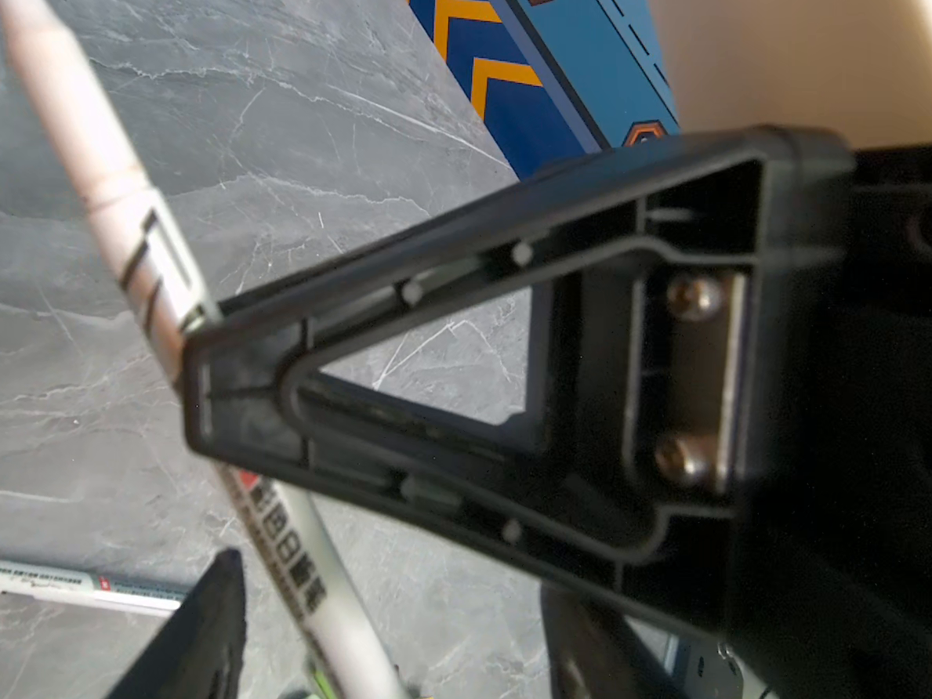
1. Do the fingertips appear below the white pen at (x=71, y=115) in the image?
Yes.
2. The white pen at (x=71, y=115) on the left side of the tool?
yes
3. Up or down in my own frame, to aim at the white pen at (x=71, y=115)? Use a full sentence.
In the wrist camera frame, the gripper points at the white pen at (x=71, y=115) by going up.
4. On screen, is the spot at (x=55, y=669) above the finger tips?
No.
